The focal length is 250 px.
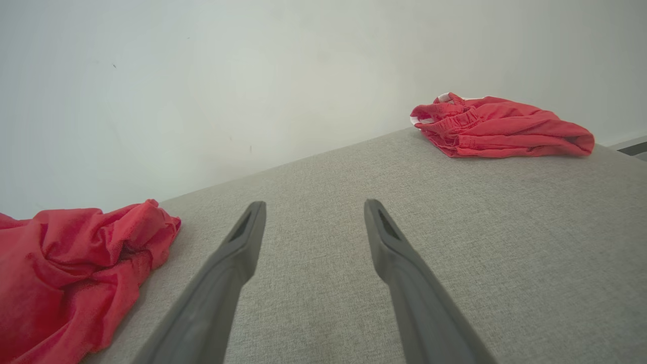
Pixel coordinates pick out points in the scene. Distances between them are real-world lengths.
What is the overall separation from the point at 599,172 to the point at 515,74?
1.443ft

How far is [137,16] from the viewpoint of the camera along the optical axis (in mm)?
446

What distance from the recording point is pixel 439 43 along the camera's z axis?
0.504 meters

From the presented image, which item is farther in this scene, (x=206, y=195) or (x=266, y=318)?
(x=206, y=195)

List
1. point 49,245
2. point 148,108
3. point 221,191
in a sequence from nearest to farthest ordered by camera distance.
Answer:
point 49,245
point 221,191
point 148,108

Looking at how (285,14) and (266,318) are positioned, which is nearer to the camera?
(266,318)

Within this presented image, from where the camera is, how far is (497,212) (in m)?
0.214

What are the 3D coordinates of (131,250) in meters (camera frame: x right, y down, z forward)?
(-0.192, 0.050, 0.241)

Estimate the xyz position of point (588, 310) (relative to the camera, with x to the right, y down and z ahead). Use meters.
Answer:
(0.158, 0.066, 0.138)

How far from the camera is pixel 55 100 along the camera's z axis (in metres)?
0.499

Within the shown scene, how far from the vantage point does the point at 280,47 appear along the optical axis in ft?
1.608

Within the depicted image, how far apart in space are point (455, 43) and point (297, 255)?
55.7 cm

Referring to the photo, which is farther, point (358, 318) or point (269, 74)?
point (269, 74)

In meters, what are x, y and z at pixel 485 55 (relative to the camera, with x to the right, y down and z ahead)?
(0.348, -0.313, 0.518)

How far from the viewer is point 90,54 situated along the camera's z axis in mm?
466

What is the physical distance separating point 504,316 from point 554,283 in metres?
0.044

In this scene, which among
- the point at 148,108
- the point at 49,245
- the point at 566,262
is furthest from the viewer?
the point at 148,108

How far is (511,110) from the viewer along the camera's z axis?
30.3cm

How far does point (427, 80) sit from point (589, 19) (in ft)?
1.218

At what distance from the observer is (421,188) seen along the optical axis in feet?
0.869

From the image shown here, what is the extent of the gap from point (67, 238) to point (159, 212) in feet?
0.248

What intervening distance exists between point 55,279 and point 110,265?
0.040 meters

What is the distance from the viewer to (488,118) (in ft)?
0.971
